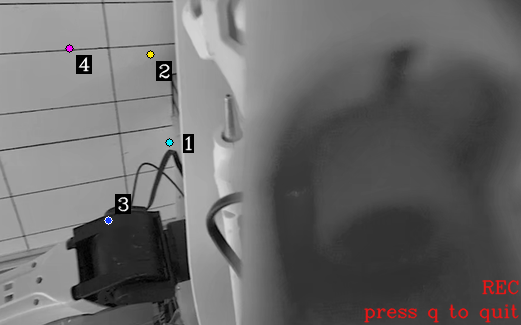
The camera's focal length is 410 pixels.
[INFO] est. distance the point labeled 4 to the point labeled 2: 0.105 metres.
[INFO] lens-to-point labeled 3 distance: 0.379 metres.
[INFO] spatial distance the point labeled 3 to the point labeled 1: 0.360 metres.
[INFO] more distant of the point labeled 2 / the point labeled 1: The point labeled 1.
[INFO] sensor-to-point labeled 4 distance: 0.592 metres.
